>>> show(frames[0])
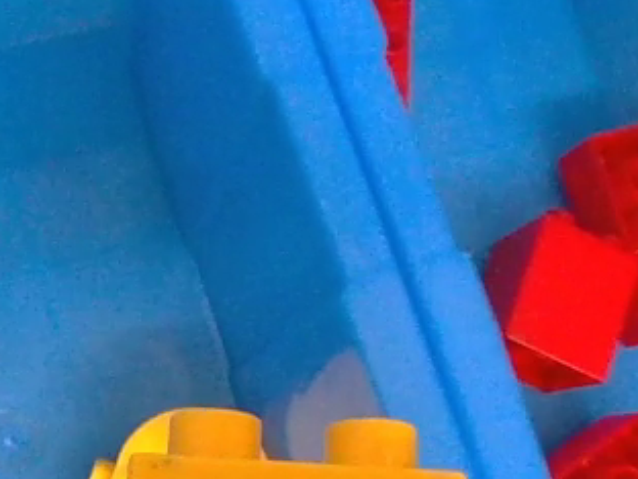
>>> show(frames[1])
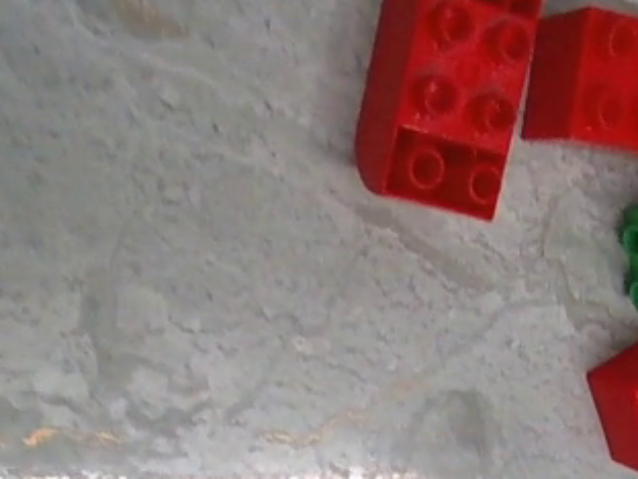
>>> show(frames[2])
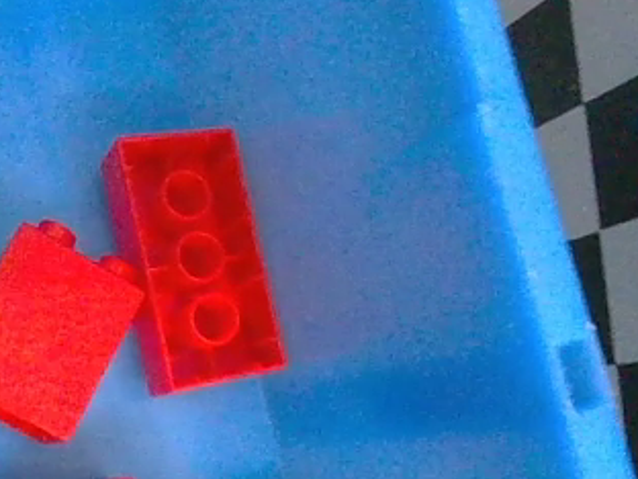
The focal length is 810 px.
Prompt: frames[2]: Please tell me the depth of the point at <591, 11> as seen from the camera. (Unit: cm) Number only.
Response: 25.3

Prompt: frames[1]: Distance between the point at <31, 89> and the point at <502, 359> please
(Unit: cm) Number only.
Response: 14.0

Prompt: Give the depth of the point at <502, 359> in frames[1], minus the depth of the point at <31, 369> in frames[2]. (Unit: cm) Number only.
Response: 5.8

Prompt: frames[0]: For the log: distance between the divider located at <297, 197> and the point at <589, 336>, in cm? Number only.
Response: 11.9

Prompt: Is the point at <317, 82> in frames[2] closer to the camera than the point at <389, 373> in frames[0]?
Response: No

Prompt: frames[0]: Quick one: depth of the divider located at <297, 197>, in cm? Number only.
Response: 13.9

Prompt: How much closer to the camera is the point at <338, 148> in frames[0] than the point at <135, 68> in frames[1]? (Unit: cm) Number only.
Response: 4.5

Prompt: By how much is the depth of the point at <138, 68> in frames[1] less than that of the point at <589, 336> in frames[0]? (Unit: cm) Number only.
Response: 4.4

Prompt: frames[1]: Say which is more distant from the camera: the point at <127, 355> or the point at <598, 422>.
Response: point at <598, 422>

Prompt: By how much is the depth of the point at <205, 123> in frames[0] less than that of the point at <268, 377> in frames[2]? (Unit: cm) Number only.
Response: 3.4

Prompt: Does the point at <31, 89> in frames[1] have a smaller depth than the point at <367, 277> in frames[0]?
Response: No

